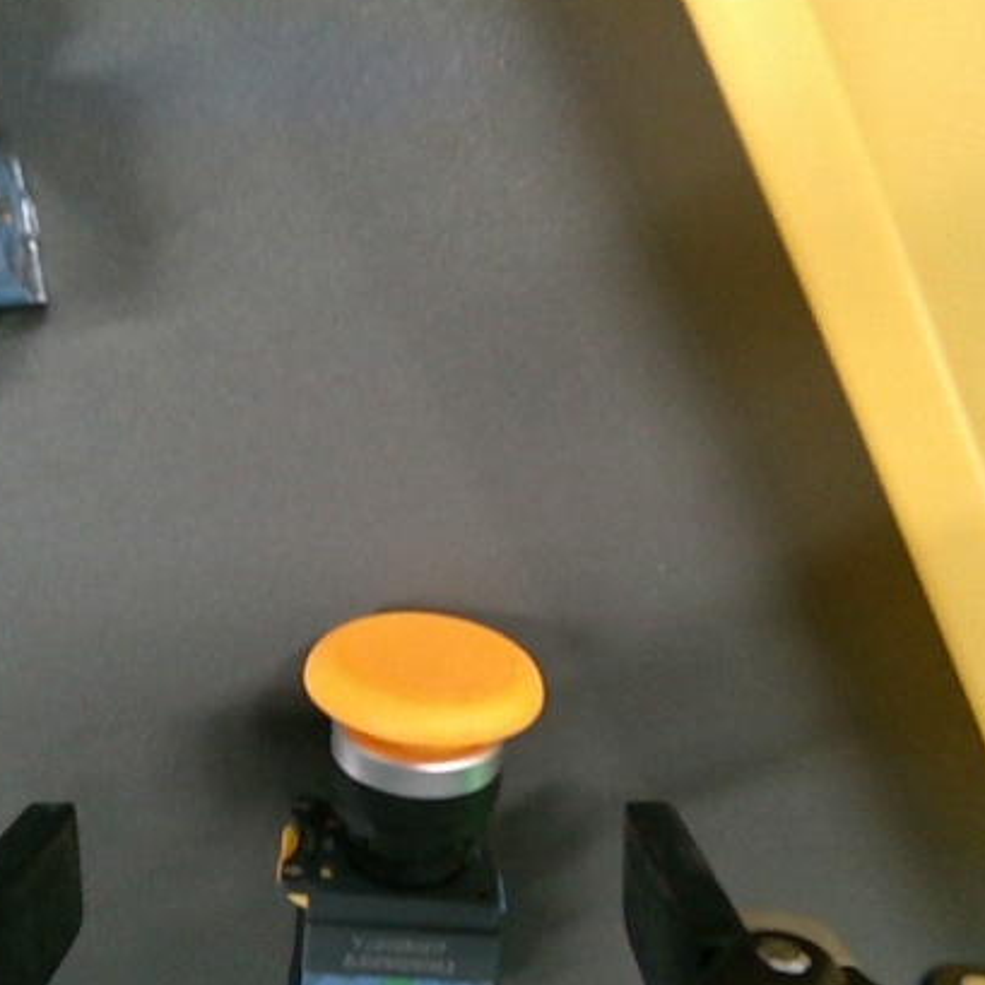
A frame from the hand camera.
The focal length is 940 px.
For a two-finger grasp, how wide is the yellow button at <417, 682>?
Approximately 0.040m.
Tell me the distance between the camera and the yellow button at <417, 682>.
Approximately 0.153m.
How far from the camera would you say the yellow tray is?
Approximately 0.150m.
